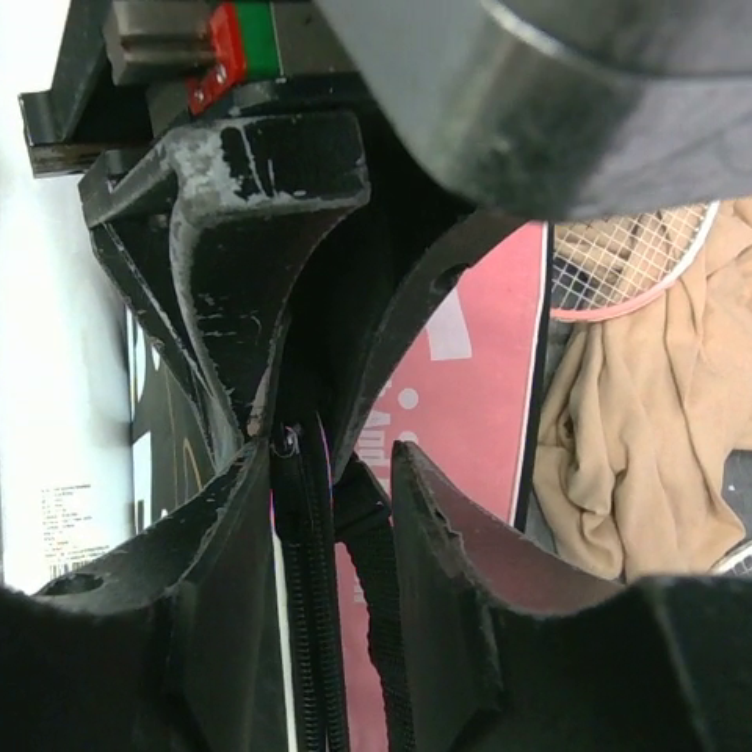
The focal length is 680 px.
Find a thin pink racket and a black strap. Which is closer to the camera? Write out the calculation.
Thin pink racket: pixel (625, 254), depth ~ 43.5 cm
Black strap: pixel (362, 513), depth ~ 19.0 cm
Comparison: 19.0 < 43.5
Closer: black strap
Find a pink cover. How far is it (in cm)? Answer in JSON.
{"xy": [455, 400], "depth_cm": 39.3}
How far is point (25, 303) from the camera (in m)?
0.337
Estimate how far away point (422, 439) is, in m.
0.386
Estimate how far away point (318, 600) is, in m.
0.157
